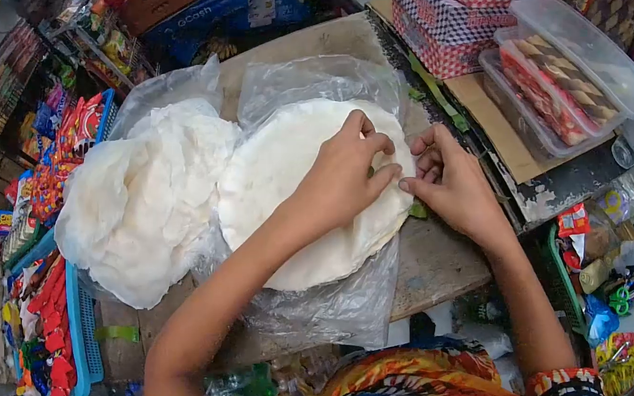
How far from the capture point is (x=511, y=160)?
0.294m

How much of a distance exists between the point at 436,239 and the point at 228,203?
0.249 m

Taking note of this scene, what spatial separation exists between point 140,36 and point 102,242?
5.105 feet

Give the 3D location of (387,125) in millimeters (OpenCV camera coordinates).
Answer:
(81, -85, 328)

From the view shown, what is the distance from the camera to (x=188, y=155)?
369 mm

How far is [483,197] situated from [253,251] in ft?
0.708

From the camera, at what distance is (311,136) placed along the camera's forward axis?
36.7cm

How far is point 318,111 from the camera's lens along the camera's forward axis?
377 mm

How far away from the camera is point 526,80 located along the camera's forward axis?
251mm

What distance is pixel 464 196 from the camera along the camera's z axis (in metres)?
0.244

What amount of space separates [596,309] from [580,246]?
14.9cm

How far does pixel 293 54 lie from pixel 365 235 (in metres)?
0.337

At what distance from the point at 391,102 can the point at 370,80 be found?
44 millimetres

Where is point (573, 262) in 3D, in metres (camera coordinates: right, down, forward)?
(0.545, 0.122, 0.432)

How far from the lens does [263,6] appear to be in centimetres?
147.6

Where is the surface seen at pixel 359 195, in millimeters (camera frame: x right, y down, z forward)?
(37, -2, 259)

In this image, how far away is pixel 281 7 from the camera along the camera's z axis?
1549 mm

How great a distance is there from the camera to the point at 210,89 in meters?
0.442
